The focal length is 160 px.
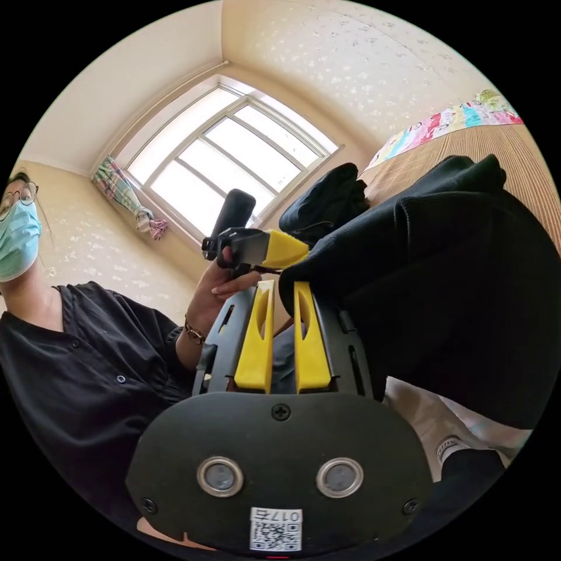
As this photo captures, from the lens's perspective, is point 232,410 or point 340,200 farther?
point 340,200

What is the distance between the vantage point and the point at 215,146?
1366mm

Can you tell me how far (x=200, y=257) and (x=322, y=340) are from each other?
5.647 ft

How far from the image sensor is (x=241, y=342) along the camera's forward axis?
0.245ft

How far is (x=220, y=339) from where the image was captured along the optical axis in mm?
76

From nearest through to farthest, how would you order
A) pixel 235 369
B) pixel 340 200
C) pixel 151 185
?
pixel 235 369 → pixel 340 200 → pixel 151 185

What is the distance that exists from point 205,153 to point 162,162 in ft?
1.832

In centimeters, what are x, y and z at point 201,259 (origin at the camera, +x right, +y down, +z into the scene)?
(-80.8, -28.4, 154.6)

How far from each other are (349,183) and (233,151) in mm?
1582

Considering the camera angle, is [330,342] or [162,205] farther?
[162,205]

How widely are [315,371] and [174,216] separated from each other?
198.5 centimetres

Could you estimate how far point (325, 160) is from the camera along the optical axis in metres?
1.456

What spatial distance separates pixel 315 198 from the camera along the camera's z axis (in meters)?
0.554

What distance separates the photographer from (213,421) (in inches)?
1.59

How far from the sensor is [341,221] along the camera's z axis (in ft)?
1.862

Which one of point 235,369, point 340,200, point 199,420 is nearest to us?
point 199,420

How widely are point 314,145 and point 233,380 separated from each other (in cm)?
224.7

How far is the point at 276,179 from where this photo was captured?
156.3 centimetres

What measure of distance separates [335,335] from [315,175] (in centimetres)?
192.6

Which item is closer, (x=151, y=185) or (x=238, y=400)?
(x=238, y=400)

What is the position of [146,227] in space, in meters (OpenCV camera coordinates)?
(-1.335, -0.589, 1.247)

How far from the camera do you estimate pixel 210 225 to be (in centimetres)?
156.6

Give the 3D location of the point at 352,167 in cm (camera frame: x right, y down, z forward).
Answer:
(31.4, -52.3, 57.0)
